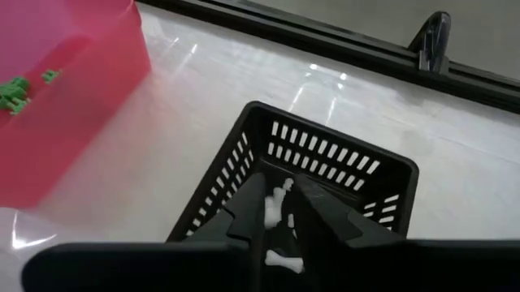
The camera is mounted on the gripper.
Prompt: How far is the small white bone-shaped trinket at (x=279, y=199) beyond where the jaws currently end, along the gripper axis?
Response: 7.3 centimetres

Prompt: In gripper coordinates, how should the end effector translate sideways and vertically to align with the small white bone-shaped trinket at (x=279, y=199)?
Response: right by 0.4 centimetres, down by 5.1 centimetres

